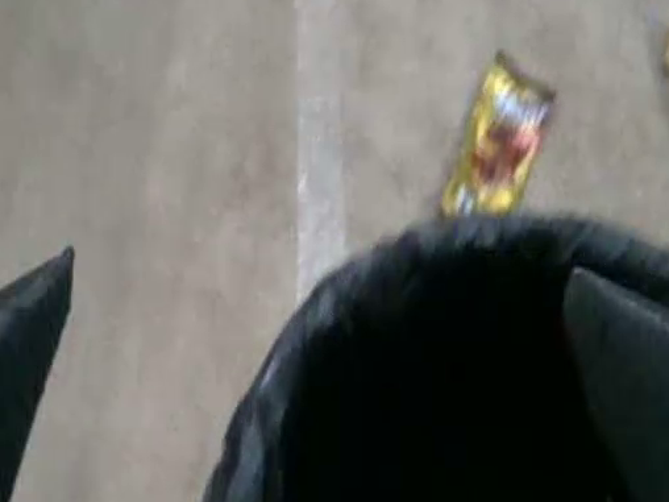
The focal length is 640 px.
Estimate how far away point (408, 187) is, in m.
0.645
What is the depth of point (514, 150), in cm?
66.7
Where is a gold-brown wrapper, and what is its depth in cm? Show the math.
Position in the image: (499, 136)
Endpoints: (464, 131), (537, 154)
Span in the image = sqrt((537 - 464)^2 + (154 - 131)^2) = 77 px
Actual span ≈ 7.9 cm
Depth = focal length * actual span / span in the image = 640 * 7.9 / 77 = 65.7 cm
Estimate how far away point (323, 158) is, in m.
0.652
